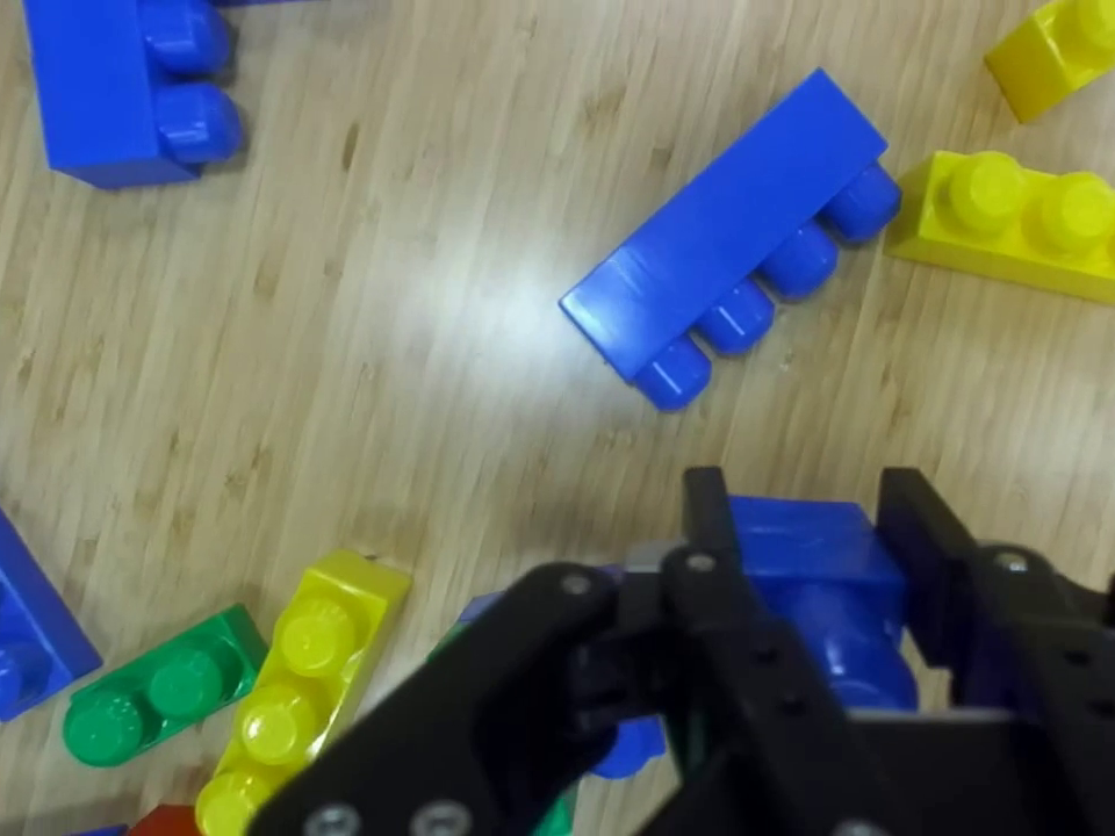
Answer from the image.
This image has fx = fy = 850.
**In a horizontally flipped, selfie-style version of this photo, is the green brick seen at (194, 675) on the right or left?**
right

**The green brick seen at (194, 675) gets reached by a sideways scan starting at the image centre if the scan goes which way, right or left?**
left

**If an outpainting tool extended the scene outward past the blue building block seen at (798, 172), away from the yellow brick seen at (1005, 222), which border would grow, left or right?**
left

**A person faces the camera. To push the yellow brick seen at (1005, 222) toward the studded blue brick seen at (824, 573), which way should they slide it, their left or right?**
right

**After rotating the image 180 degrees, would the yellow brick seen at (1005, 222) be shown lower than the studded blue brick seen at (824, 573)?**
yes

